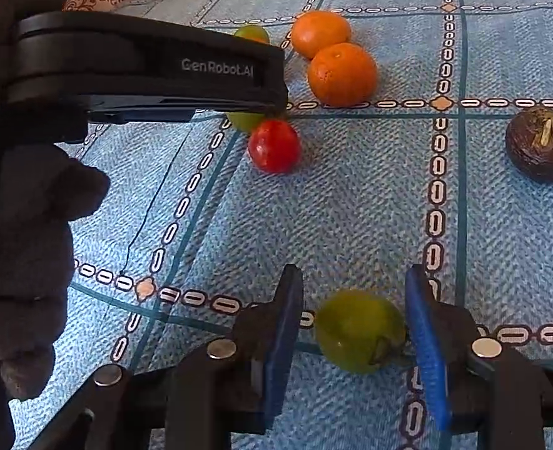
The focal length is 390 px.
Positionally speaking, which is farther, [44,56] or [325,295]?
[325,295]

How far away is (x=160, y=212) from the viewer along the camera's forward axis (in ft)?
0.676

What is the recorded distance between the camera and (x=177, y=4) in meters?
0.414

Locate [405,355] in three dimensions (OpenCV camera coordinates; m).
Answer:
(0.043, 0.047, 0.123)

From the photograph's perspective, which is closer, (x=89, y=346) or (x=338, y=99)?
(x=89, y=346)

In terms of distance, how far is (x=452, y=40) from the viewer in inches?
8.54

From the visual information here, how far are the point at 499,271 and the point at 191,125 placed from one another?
0.203 metres

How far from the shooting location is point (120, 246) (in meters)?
0.196

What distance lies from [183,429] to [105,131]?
0.861ft

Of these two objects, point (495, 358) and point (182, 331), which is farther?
point (182, 331)

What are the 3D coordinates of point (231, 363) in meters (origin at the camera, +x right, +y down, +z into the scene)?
(-0.011, 0.031, 0.081)

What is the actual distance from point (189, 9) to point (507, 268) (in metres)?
0.414

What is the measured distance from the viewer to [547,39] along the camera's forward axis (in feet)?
0.625

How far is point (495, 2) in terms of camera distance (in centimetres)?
23.6

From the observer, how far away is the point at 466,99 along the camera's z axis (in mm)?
183

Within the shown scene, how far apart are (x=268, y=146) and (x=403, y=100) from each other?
0.271 feet

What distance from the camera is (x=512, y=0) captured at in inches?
9.18
